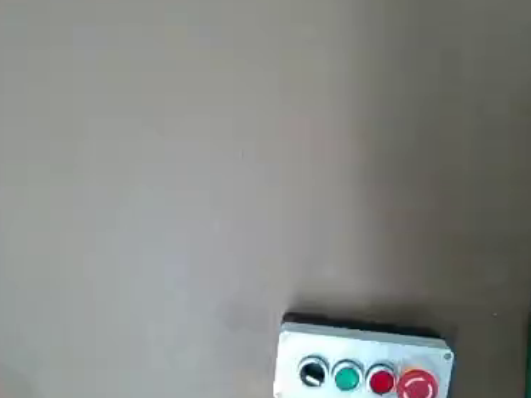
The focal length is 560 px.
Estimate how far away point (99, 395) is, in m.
0.61
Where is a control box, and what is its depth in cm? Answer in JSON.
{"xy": [380, 368], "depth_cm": 53.0}
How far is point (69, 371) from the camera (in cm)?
60.8
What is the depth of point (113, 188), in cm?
57.1
